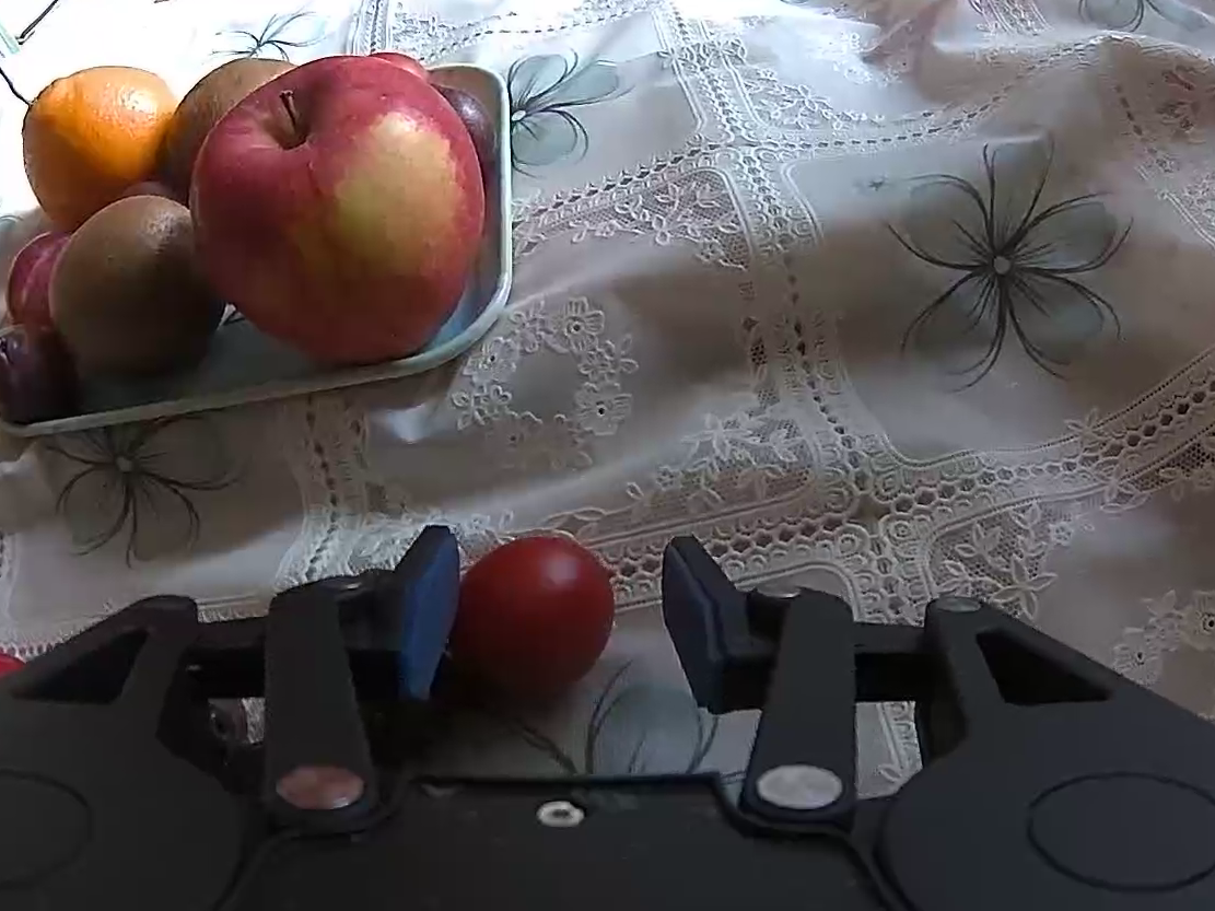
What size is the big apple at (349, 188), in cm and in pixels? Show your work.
Actual size ≈ 7.2 cm
Opposite edges: (270, 333), (413, 74)
Apparent size = √((413 - 270)² + (333 - 74)²) = 296 px
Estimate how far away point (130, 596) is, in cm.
20.5
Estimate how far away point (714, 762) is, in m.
0.149
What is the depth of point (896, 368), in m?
0.200
